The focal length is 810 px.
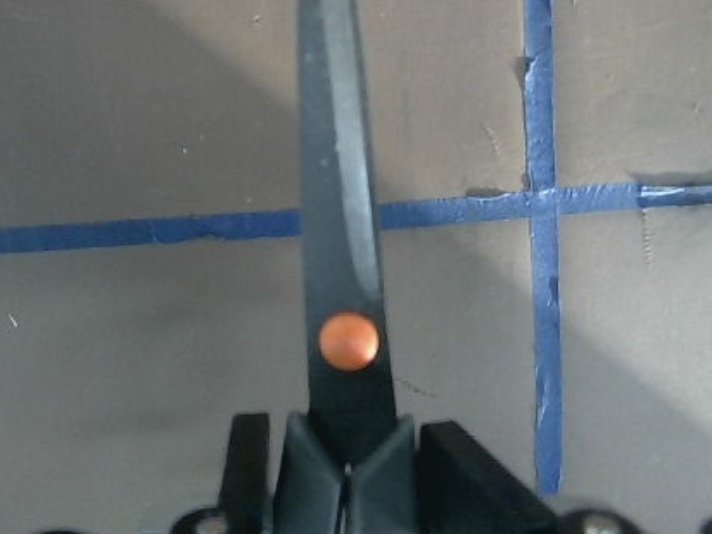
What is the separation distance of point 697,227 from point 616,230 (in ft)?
0.10

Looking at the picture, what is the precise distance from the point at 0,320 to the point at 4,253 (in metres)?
0.03

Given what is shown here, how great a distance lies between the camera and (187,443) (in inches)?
12.34

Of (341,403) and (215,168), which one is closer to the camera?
(341,403)

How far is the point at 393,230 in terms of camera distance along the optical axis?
303 mm

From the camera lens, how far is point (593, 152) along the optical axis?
0.30 m

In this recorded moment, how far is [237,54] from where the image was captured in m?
0.29

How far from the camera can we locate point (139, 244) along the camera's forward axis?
0.976 feet

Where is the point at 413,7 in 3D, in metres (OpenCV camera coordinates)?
(0.020, -0.092, 0.288)

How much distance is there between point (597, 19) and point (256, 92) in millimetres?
124

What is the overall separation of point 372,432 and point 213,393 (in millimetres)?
179

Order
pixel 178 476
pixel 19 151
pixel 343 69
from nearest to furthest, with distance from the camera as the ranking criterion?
1. pixel 343 69
2. pixel 19 151
3. pixel 178 476

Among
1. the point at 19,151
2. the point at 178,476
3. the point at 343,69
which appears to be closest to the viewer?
the point at 343,69

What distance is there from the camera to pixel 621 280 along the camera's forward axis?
0.31 m

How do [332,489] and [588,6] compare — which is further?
[588,6]

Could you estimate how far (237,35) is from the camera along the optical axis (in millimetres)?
286

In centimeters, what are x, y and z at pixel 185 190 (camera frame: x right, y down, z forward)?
(-6.3, -2.8, 29.5)

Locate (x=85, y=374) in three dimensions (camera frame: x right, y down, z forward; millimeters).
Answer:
(-104, 41, 306)

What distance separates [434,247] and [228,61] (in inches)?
4.01

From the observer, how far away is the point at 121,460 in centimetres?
31.3

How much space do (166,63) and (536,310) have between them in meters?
0.17

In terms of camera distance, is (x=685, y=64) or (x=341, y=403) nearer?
(x=341, y=403)

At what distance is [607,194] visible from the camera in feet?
1.00
